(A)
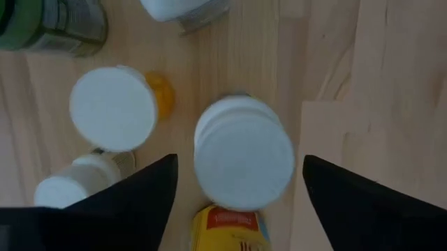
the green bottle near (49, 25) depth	0.12 metres
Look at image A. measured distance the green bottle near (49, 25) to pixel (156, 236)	0.12 metres
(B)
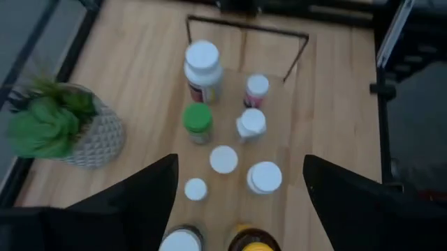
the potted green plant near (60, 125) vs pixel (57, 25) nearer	the potted green plant near (60, 125)
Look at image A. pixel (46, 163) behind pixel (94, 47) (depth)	0.08 metres
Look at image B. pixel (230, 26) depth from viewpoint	0.59 metres
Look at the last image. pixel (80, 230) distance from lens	0.04 metres
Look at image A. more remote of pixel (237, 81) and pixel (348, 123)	pixel (348, 123)
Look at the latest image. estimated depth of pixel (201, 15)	0.60 metres
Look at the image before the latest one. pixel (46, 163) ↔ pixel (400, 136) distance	0.38 metres
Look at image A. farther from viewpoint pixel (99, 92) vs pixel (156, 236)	pixel (99, 92)
